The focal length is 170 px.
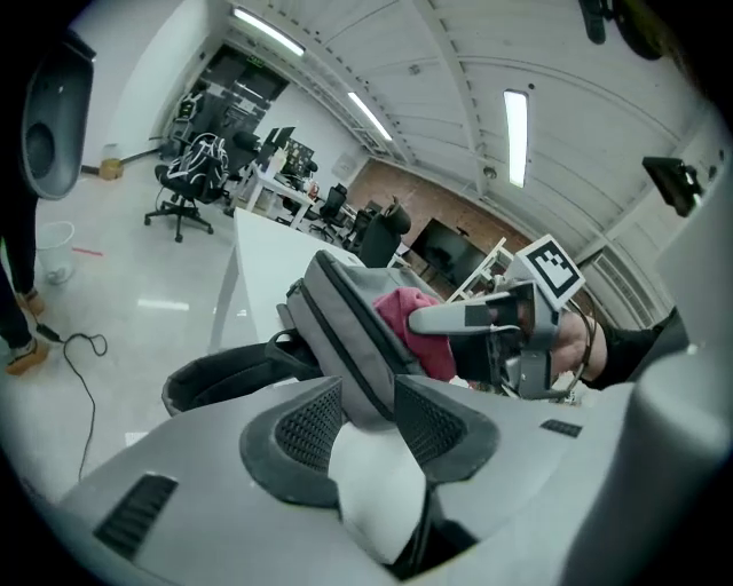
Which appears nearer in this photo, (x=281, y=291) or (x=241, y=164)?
(x=281, y=291)

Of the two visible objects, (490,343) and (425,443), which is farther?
(490,343)

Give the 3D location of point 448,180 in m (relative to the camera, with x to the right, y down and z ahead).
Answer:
(1.750, -2.463, 3.182)

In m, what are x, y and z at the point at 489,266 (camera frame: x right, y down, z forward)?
(1.999, -0.443, 2.491)

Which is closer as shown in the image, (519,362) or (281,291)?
(519,362)

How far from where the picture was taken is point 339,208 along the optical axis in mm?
3676

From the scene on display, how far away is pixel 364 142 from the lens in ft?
13.14

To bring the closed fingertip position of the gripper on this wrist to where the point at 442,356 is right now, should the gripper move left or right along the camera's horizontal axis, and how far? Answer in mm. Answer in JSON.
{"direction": "right", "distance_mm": 72}

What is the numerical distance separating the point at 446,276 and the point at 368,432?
9.650ft

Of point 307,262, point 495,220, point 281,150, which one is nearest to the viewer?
point 307,262

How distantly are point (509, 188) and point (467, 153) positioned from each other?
903 millimetres

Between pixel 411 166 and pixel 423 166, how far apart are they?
0.985ft

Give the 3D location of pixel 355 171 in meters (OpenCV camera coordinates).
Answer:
(-0.396, -3.891, 4.835)

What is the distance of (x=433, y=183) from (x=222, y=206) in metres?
4.10

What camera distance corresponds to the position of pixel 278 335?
0.611 feet

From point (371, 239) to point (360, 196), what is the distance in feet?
14.67

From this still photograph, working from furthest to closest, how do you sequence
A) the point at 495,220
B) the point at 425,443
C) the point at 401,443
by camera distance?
the point at 495,220
the point at 401,443
the point at 425,443

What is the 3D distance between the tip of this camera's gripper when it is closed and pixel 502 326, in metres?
0.12

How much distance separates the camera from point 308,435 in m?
0.07

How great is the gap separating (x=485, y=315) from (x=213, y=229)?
228.6 centimetres

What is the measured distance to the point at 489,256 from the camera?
6.897ft

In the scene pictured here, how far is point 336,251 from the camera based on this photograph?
77.1 centimetres

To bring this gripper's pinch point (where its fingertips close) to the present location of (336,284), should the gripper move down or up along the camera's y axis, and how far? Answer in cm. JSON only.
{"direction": "up", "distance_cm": 6.5}

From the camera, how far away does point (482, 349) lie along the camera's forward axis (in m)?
0.17

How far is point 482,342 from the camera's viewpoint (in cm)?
17.1

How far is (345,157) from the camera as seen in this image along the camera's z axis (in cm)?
435.3

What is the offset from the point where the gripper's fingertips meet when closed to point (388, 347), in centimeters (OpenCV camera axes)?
(1.6, 1.1, 8.7)
